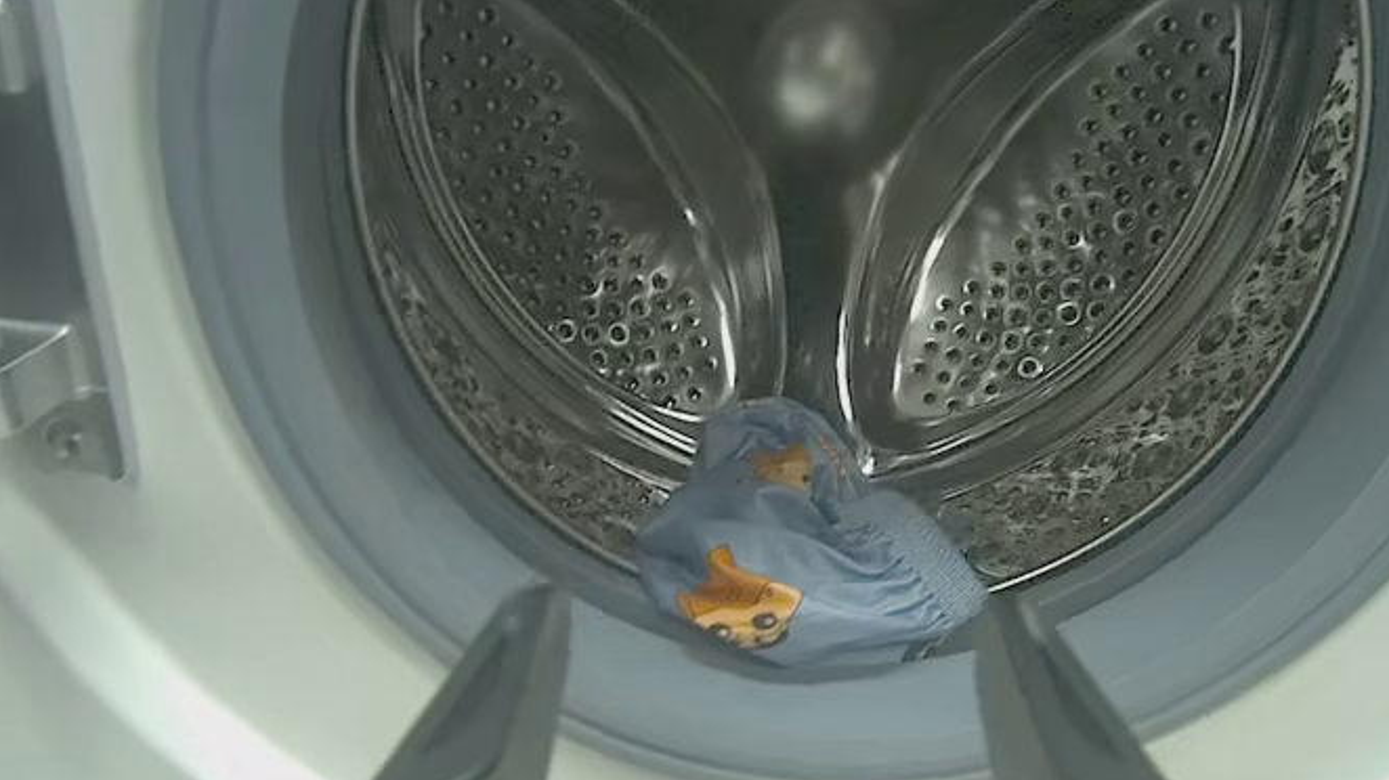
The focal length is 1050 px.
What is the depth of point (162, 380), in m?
0.262
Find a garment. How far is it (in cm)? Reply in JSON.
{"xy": [794, 546], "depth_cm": 37.0}
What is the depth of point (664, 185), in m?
0.610
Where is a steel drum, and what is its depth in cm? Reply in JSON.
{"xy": [823, 135], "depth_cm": 58.4}
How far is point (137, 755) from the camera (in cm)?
30.7
